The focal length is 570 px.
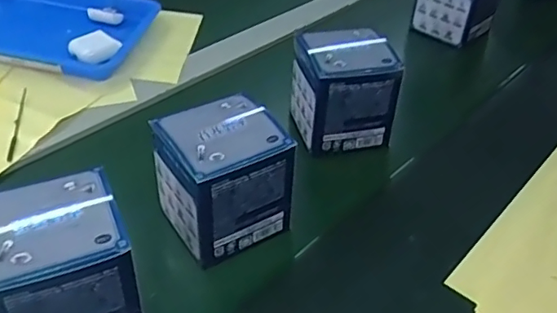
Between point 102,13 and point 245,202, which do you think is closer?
point 245,202

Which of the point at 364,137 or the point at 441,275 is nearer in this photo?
the point at 441,275

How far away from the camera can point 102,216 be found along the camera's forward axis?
0.343 metres

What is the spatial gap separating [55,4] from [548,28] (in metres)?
0.634

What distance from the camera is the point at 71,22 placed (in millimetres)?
680

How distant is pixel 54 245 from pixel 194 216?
106mm

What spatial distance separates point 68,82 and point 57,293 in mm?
325

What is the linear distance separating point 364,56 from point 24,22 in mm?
410

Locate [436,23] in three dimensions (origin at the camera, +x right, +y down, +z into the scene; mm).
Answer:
(199, -168, 708)

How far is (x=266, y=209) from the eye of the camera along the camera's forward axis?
43.7 centimetres

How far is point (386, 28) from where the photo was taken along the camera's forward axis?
75.4cm

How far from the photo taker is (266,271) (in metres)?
0.459

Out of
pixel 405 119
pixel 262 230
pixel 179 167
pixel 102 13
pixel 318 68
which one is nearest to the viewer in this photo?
pixel 179 167

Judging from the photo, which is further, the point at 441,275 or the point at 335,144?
the point at 335,144

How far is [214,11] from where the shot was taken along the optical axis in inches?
30.96

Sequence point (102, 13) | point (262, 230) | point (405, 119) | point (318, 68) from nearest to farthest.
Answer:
point (262, 230)
point (318, 68)
point (102, 13)
point (405, 119)

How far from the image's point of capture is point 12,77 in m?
0.584

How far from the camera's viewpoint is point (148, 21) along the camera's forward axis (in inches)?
26.59

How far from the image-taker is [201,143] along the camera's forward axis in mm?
403

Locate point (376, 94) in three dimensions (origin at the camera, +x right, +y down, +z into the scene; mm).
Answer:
(87, -55, 505)

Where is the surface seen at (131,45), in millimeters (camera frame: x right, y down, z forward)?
(-163, -124, 635)

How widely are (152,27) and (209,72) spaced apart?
0.104 m

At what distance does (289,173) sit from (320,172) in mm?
109
